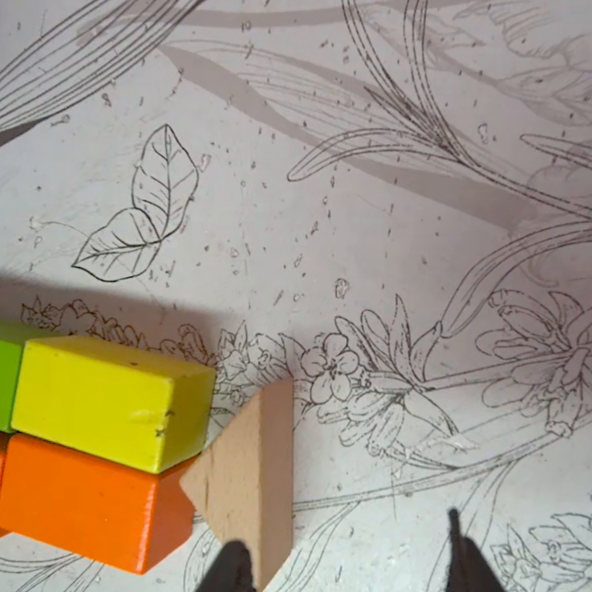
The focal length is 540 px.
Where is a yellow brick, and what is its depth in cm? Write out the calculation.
Pixel: (111, 399)
Edges: (18, 379), (206, 425)
Apparent size = sqrt((206 - 18)^2 + (425 - 379)^2) = 194 px
Physical size ≈ 6.6 cm
Distance from the camera = focal length * physical size / apparent size = 540 * 6.6 / 194 = 18.4 cm
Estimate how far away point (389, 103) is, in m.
0.193
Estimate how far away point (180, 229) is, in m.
0.211
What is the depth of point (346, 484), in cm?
18.7
